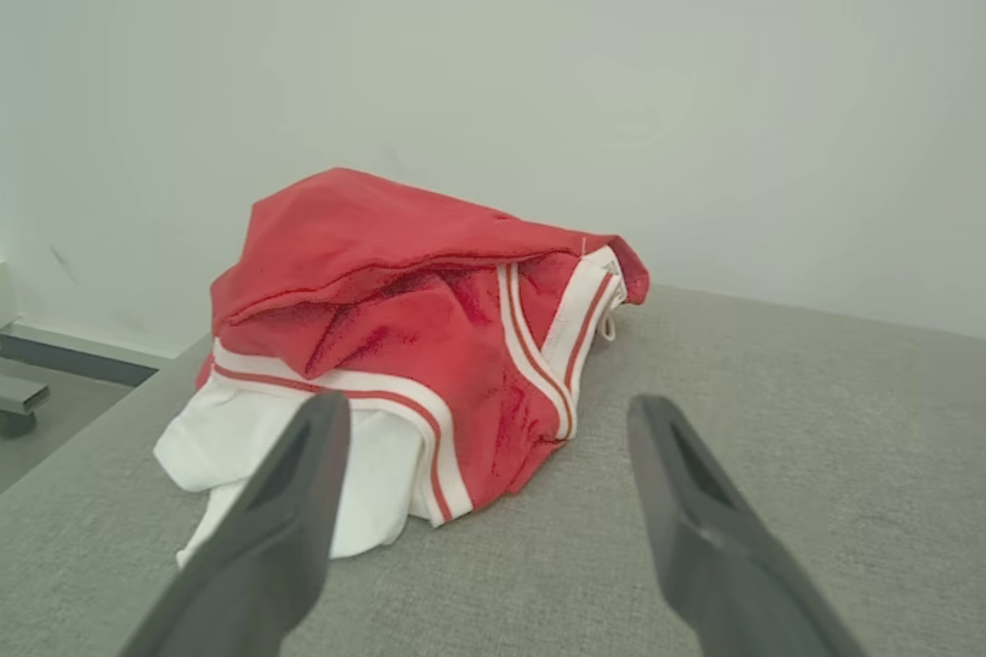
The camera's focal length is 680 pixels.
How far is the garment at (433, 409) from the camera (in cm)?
28.8
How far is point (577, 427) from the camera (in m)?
0.327
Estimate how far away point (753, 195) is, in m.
0.613
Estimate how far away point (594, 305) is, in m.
0.324
